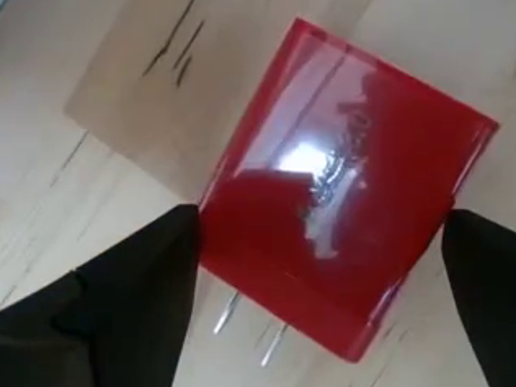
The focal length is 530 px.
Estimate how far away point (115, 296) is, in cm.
6.7
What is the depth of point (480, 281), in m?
0.090
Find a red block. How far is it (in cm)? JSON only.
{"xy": [346, 195], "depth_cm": 10.5}
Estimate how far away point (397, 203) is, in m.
0.104
